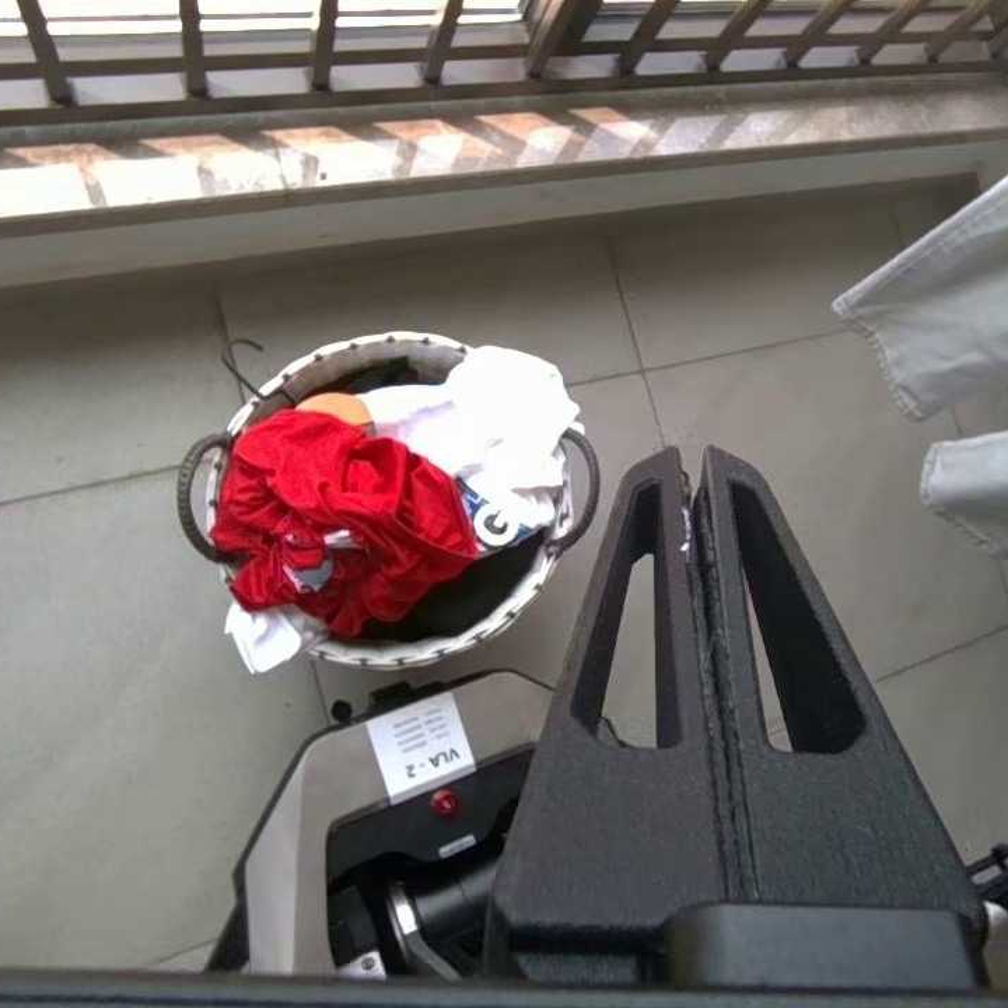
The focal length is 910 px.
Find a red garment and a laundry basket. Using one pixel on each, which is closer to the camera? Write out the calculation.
Red garment: pixel (318, 478), depth ~ 87.0 cm
Laundry basket: pixel (423, 352), depth ~ 103.7 cm
Compare the depths: 87.0 < 103.7
Closer to the camera: red garment
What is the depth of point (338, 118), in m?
1.071
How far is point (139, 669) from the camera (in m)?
1.204
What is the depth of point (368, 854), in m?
1.030
